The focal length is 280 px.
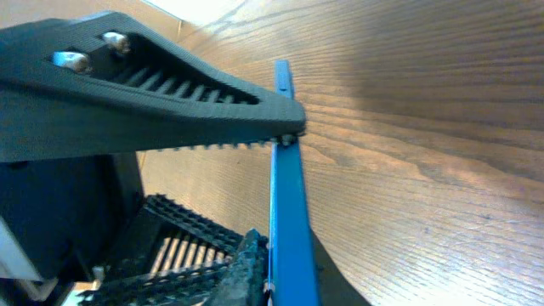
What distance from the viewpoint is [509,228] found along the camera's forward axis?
0.540ft

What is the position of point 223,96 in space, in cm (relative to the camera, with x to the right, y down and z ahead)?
(-1.5, -1.8, 8.9)

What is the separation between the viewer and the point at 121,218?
0.438 ft

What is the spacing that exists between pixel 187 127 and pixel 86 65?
0.108 feet

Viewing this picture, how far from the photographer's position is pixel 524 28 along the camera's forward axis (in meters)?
0.182

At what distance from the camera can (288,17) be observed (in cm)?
39.6

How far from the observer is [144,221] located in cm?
14.0

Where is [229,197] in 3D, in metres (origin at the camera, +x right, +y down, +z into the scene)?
(-0.060, 0.068, 0.407)

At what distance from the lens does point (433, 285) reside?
0.614 ft

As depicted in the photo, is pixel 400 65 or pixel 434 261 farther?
pixel 400 65

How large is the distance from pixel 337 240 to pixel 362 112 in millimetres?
123

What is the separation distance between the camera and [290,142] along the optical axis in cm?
8.3

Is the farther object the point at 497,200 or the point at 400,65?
the point at 400,65

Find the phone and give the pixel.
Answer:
(285, 212)

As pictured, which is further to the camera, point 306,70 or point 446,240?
point 306,70

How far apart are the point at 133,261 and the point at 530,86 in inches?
9.75

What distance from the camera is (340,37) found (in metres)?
0.308

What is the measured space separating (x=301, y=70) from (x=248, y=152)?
0.442ft
